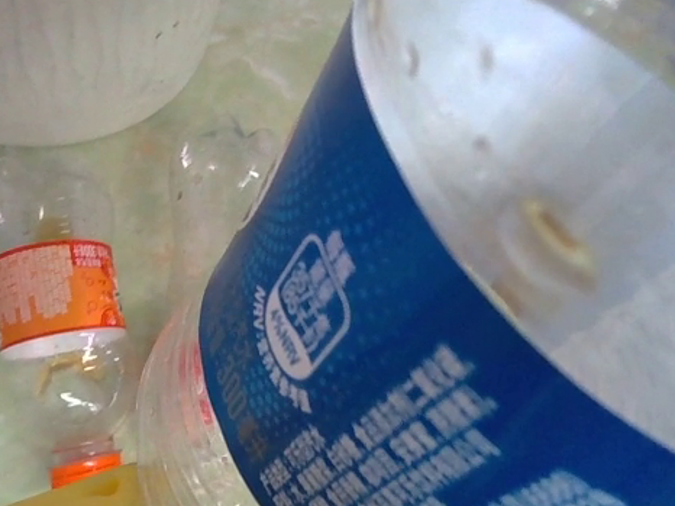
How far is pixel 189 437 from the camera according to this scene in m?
0.073

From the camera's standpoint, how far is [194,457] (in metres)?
0.072

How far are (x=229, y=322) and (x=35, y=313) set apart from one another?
0.670 feet

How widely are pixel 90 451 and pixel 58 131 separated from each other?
170 mm

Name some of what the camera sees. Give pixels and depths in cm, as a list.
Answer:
- orange-label bottle (52, 309): 23.5 cm

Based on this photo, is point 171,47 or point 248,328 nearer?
point 248,328

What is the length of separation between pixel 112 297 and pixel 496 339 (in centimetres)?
24.2

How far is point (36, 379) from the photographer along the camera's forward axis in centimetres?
27.6

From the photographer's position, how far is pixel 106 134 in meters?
0.328

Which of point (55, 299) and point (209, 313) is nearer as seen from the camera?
point (209, 313)

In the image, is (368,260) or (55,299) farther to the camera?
(55,299)

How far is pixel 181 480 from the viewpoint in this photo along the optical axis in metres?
0.074

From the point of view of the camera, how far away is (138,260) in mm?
313

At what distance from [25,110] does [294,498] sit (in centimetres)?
28.3

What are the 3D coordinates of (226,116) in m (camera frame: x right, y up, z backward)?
(-0.070, 0.086, -0.361)

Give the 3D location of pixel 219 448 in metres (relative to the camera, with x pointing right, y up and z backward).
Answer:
(-0.015, -0.024, -0.070)

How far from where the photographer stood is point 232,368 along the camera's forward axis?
6.5cm

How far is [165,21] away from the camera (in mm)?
266
